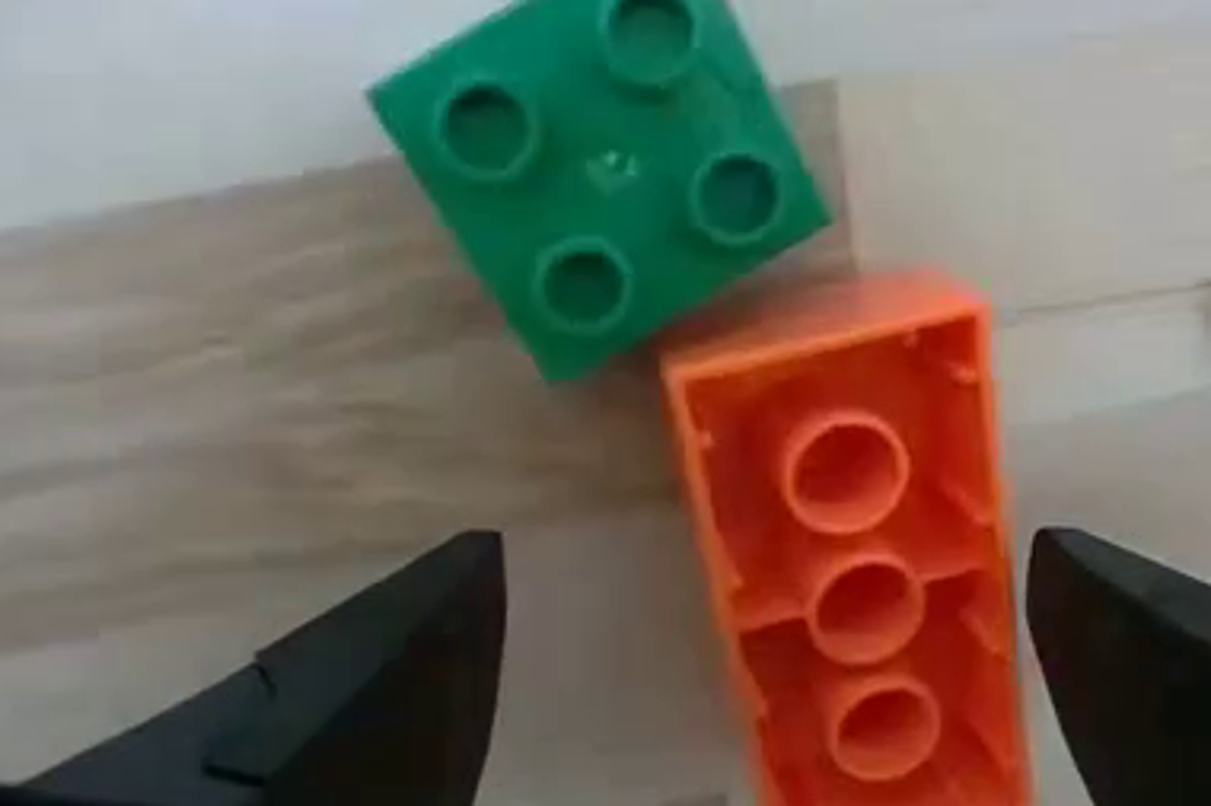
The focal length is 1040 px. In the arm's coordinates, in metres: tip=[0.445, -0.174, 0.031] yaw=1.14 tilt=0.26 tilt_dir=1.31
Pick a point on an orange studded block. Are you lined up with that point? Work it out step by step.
Orange studded block: at (833, 406)
Where the gripper would land: (762, 578)
Offset right in the picture: about 0.008 m
Offset up in the picture: about 0.018 m
Picture right, in the arm's axes = (cos(yaw), sin(yaw)) = (cos(1.14), sin(1.14)) = (0.418, 0.909)
Picture up, in the arm's axes = (-sin(yaw), cos(yaw)) = (-0.909, 0.418)
Move = offset right * picture right + offset up * picture up = 0.008 * (0.418, 0.909) + 0.018 * (-0.909, 0.418) = (-0.013, 0.015) m
Target = tip + move = (0.445, -0.174) + (-0.013, 0.015) = (0.432, -0.159) m
Distance to move = sqrt((-0.013)^2 + 0.015^2) = 0.01985 m
Lined up (within 0.02 m)? 0.01985 < 0.02, so yes
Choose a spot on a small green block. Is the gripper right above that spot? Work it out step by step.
Small green block: at (584, 125)
Where the gripper would land: (762, 578)
Offset right in the picture: about -0.017 m
Offset up in the picture: about 0.047 m
Picture right, in the arm's axes = (cos(yaw), sin(yaw)) = (cos(1.14), sin(1.14)) = (0.418, 0.909)
Picture up, in the arm's axes = (-sin(yaw), cos(yaw)) = (-0.909, 0.418)
Move = offset right * picture right + offset up * picture up = -0.017 * (0.418, 0.909) + 0.047 * (-0.909, 0.418) = (-0.050, 0.004) m
Target = tip + move = (0.445, -0.174) + (-0.050, 0.004) = (0.395, -0.170) m
Distance to move = sqrt((-0.050)^2 + 0.004^2) = 0.050 m
Lined up (within 0.02 m)? 0.050 >= 0.02, so no
